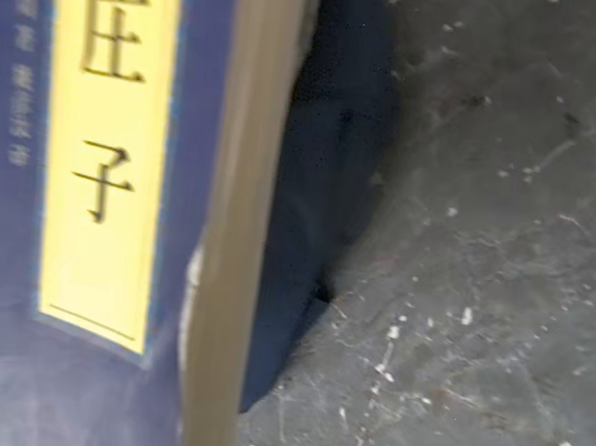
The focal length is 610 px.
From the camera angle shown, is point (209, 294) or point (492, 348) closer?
point (209, 294)

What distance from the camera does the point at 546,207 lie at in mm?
263

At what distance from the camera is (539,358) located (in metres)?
0.255

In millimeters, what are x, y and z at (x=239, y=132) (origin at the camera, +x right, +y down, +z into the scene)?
(-12, -16, 119)

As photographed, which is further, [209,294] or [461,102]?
[461,102]

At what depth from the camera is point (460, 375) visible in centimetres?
27.5

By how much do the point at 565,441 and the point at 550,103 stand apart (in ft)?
0.424

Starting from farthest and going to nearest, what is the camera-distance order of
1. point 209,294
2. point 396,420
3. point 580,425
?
point 396,420, point 580,425, point 209,294

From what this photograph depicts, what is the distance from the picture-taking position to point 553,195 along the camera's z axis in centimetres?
26.2

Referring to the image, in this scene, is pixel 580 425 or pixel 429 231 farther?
pixel 429 231

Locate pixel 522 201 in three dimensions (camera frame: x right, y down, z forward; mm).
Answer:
(94, -8, 270)

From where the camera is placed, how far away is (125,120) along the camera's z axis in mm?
122

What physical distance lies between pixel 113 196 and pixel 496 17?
224 millimetres

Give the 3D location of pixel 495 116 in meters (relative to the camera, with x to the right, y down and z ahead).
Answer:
(0.087, -0.044, 0.284)

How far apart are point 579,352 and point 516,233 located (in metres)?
0.052

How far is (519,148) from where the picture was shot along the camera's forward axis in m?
0.275

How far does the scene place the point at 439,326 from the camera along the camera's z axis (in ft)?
0.935

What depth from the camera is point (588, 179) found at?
0.836 feet

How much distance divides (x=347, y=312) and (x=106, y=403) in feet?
0.647

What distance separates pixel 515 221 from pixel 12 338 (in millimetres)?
208

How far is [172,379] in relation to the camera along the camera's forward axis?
0.127 meters

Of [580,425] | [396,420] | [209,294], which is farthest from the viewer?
[396,420]

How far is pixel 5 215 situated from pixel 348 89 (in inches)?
7.66
